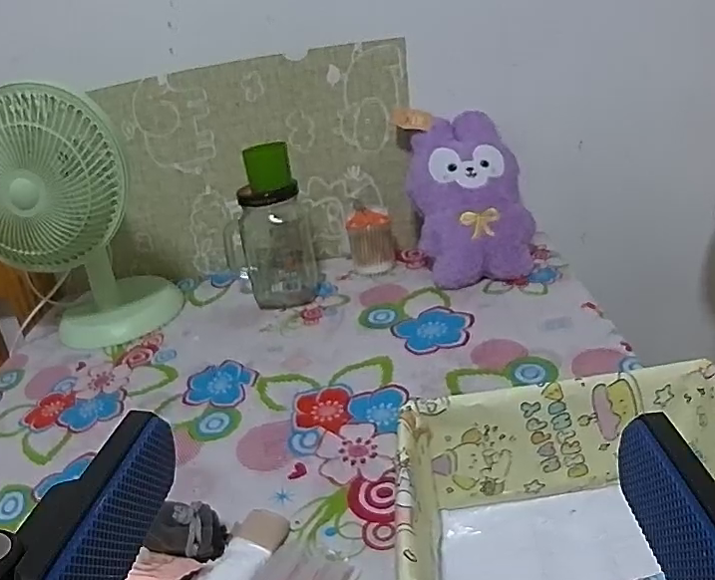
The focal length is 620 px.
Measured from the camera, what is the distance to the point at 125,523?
3.63 inches

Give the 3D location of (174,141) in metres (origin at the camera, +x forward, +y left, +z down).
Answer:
(0.782, 0.248, -0.196)

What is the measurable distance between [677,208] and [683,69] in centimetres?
20.9

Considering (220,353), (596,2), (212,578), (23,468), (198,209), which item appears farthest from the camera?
(198,209)

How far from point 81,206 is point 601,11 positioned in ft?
2.238

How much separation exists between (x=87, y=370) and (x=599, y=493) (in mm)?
544

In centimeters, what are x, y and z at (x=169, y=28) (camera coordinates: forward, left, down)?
(71.9, 24.8, -33.4)

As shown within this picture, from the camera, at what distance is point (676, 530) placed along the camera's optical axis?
0.278 ft

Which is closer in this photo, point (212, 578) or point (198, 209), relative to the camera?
point (212, 578)

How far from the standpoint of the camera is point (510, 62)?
2.422ft

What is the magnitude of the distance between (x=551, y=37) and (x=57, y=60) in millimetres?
667

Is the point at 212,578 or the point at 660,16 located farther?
the point at 660,16

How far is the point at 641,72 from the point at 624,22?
74 millimetres

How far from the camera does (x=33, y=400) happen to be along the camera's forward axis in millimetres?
600

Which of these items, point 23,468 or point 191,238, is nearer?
point 23,468

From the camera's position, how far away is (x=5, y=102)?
0.538 meters

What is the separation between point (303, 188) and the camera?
0.812 metres

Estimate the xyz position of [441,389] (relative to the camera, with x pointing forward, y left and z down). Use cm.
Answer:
(53.0, -7.2, 8.7)

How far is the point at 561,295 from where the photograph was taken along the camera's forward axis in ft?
2.122

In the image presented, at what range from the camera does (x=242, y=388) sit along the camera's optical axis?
0.575 m

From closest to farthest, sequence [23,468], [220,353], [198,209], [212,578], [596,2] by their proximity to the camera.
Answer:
[212,578] → [23,468] → [220,353] → [596,2] → [198,209]

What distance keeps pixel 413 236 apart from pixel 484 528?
525mm

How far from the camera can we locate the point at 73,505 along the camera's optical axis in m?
0.084
